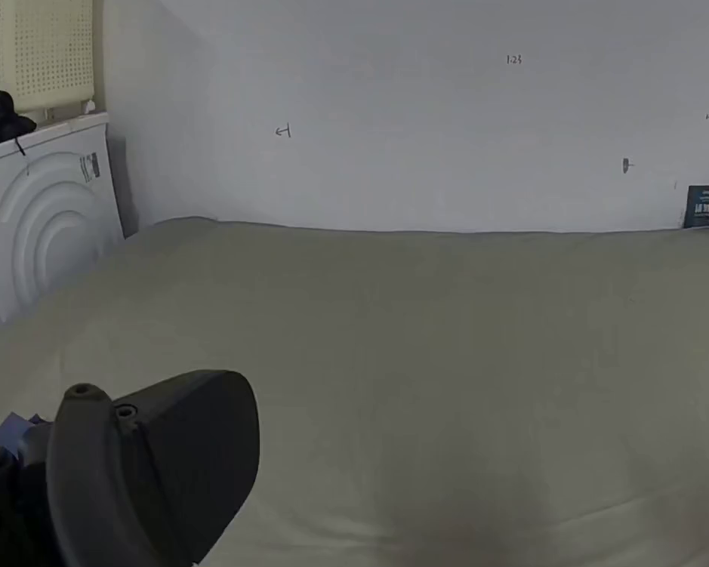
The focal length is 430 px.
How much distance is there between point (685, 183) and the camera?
944mm

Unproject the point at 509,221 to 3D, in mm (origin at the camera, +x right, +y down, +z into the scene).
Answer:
(428, -168, 1129)

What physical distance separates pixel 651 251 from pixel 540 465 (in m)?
0.71

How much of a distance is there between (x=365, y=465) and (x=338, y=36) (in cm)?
99.6

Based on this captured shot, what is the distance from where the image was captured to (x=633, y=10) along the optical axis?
766mm

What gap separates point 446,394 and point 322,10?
0.98m

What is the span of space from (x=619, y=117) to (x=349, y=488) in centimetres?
106.9

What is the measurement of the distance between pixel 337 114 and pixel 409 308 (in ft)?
1.99

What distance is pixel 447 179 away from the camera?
1.12 meters

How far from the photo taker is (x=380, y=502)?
0.45m

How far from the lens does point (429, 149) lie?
3.580ft

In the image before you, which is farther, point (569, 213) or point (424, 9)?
point (569, 213)

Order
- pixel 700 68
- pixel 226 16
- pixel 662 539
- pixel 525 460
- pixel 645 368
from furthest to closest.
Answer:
1. pixel 226 16
2. pixel 700 68
3. pixel 645 368
4. pixel 525 460
5. pixel 662 539

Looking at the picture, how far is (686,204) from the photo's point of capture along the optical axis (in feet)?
3.18

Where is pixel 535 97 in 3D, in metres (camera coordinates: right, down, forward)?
(0.453, -0.478, 0.952)

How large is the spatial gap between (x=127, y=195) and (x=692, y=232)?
182.0 cm

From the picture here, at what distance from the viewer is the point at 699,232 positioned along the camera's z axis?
2.985ft

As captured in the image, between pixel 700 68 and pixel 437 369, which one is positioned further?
pixel 700 68

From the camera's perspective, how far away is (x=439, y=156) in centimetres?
109.1

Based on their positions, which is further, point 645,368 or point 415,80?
point 415,80

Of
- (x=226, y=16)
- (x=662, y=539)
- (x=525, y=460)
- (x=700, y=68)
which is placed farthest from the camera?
(x=226, y=16)

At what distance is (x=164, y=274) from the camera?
3.250 feet

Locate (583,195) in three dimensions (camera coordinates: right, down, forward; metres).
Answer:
(0.625, -0.230, 1.041)
